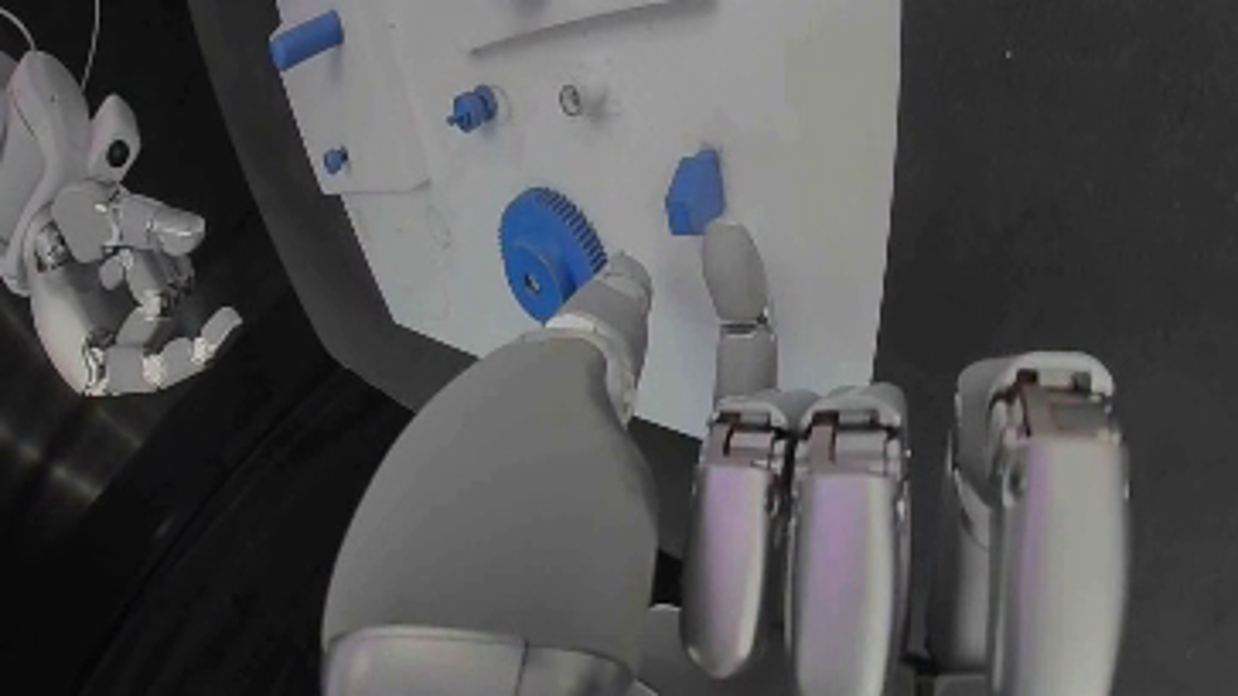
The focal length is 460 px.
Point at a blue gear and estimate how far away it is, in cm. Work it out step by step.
Position in the image: (550, 243)
Edge pixels: (510, 279), (582, 212)
Span in pixels = √((582 − 510)² + (279 − 212)²) = 98 px
Physical span ≈ 4.2 cm
Depth = focal length × physical span ÷ span in pixels = 460 × 4.2 ÷ 98 = 19.7 cm
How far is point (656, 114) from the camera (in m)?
0.147
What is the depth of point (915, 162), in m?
0.117
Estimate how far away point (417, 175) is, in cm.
22.2
